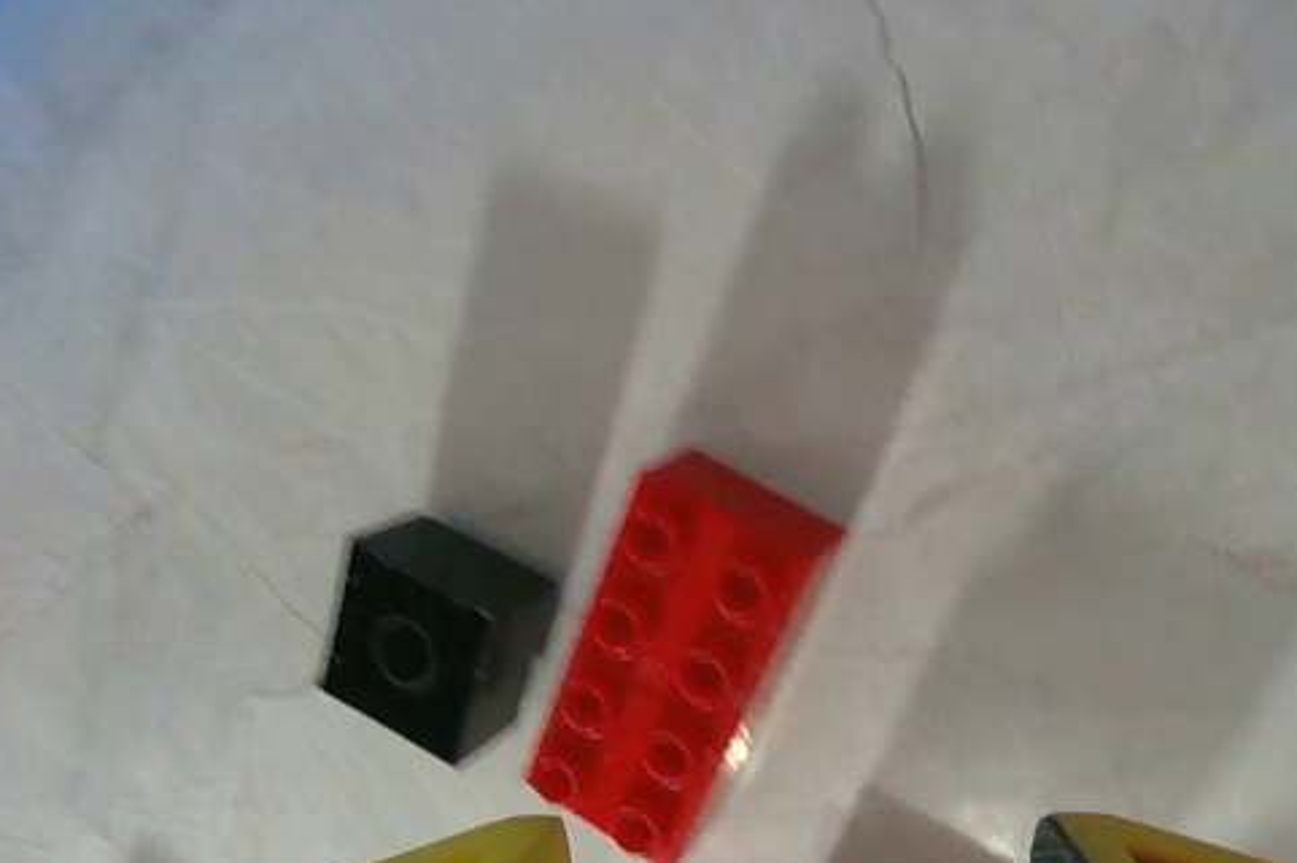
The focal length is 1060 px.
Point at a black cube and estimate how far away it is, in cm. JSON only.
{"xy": [440, 616], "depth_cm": 17.9}
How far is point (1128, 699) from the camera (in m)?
0.165
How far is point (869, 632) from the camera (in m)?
0.178
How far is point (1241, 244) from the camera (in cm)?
14.6
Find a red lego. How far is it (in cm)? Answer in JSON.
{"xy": [718, 556], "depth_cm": 16.3}
